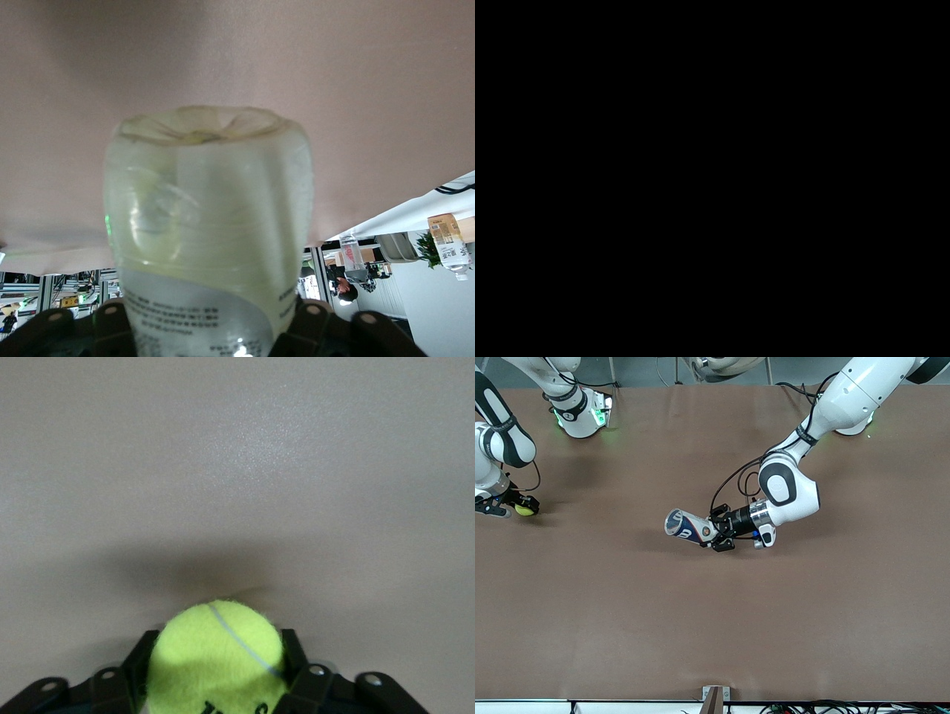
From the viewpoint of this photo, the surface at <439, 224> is 103.1cm away.
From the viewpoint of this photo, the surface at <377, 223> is 102.3cm away.
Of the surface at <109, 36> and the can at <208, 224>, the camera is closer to the can at <208, 224>.
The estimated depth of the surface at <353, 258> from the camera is 125.1cm.
